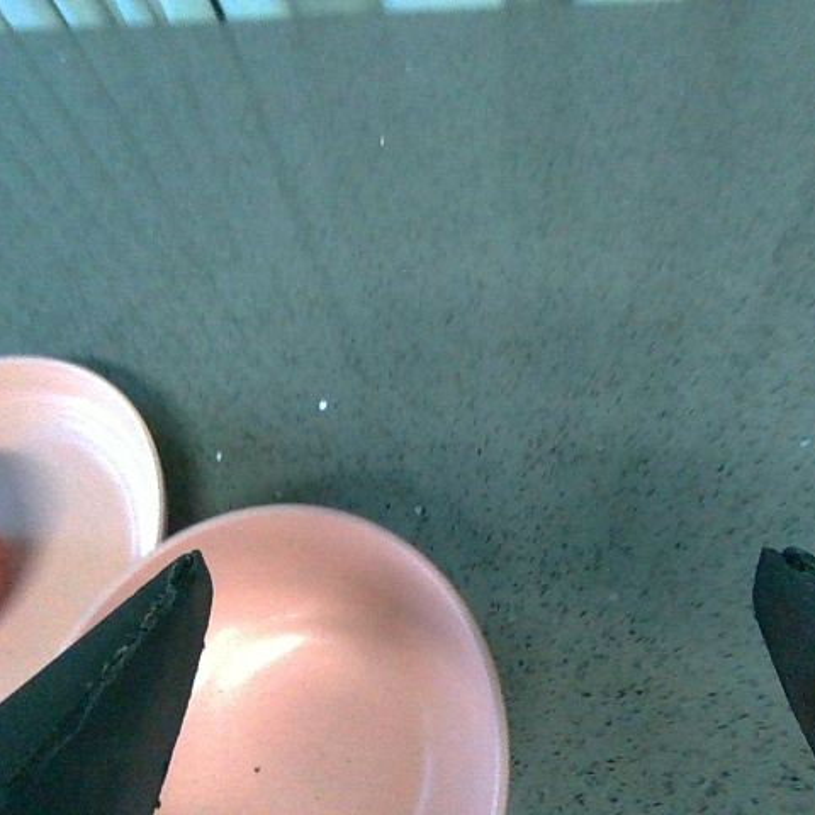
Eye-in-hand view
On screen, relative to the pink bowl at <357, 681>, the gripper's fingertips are higher.
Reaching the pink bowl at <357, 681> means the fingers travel 3 cm to the left, 12 cm down and 8 cm forward.
